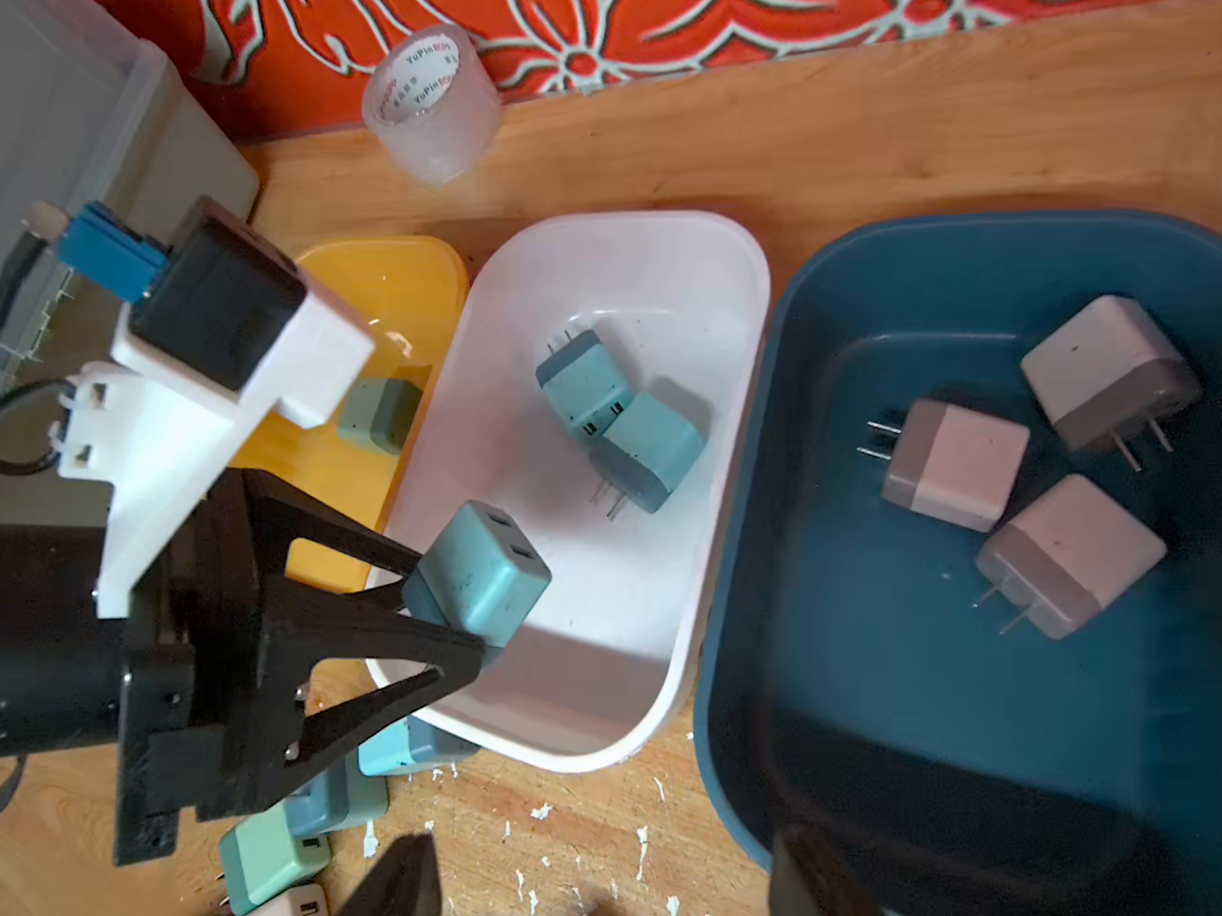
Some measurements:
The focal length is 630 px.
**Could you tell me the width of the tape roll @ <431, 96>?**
About 3.6 inches

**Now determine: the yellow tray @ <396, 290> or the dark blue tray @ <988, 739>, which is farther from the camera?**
The yellow tray

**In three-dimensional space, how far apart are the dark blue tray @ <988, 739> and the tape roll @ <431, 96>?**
About 21.3 inches

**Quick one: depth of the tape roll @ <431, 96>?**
About 19.5 inches

